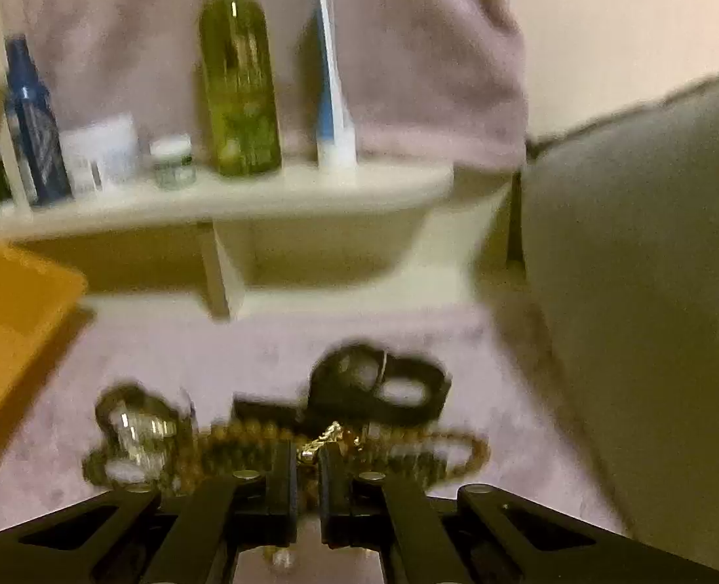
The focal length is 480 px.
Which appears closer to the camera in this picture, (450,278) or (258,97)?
(258,97)

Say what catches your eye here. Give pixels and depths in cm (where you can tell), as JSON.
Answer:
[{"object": "grey cushion", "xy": [687, 276], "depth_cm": 17.6}, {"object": "black band", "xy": [386, 385]}, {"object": "watch", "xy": [137, 427], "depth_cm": 22.6}, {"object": "gold chain", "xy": [333, 434]}]

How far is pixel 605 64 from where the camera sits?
36.2 centimetres

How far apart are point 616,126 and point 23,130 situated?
1.410 feet

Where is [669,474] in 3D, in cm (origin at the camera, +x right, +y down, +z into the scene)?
(13.6, 7.3, 17.0)

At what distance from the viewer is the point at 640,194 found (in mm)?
212

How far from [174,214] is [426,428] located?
0.705 ft

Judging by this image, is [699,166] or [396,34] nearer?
[699,166]

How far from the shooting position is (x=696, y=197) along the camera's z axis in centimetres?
17.6

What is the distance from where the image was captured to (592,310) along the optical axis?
9.73 inches

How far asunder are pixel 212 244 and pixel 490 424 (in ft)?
0.72

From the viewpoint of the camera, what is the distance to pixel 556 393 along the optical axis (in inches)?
10.84

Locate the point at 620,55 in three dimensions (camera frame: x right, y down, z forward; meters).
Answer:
(0.236, -0.213, 0.358)

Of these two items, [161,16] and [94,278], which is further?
[94,278]

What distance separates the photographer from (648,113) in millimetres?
236

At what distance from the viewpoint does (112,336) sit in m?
0.35

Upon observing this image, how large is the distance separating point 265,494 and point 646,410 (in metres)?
0.18

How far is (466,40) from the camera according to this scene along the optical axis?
1.068 feet
